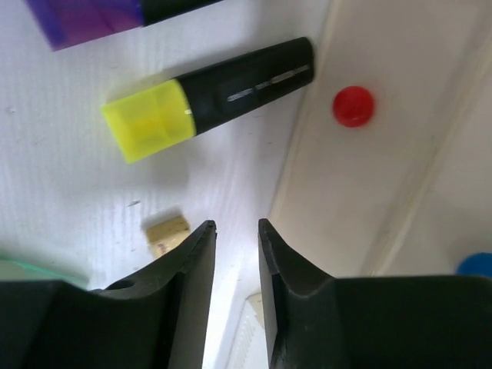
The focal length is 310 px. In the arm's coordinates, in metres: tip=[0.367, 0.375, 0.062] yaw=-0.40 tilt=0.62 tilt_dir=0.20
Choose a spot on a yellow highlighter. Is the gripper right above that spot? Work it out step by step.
Yellow highlighter: at (207, 96)
Spot straight below the gripper: (208, 194)
Error right in the picture ≈ -0.003 m
Error up in the picture ≈ 0.059 m
Picture right, in the arm's axes = (cos(yaw), sin(yaw)) = (cos(-0.40), sin(-0.40)) = (0.921, -0.389)
Picture up, in the arm's axes = (-sin(yaw), cos(yaw)) = (0.389, 0.921)
Move = error right · picture right + error up · picture up = -0.003 · (0.921, -0.389) + 0.059 · (0.389, 0.921) = (0.020, 0.056) m
Target = tip + move = (0.367, 0.375) + (0.020, 0.056) = (0.387, 0.431) m
Length of the move = √(0.020² + 0.056²) = 0.059 m
Lined up (within 0.02 m)? 0.059 ≥ 0.02, so no
